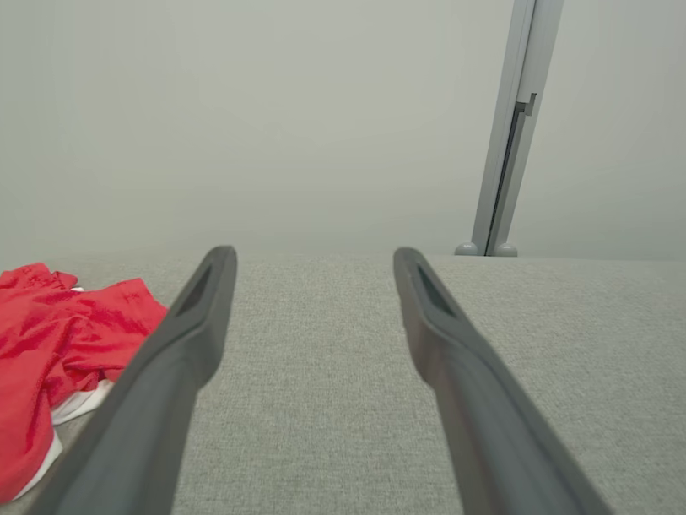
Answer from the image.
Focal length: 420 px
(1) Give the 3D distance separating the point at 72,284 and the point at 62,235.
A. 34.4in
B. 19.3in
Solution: B. 19.3in
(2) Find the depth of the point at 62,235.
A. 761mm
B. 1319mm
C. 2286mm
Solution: A. 761mm
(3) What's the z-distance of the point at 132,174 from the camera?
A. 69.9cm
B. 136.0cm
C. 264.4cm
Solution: A. 69.9cm
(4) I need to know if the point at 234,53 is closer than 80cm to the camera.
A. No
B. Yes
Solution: B. Yes
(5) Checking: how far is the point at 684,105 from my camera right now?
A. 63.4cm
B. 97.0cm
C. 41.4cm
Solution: A. 63.4cm
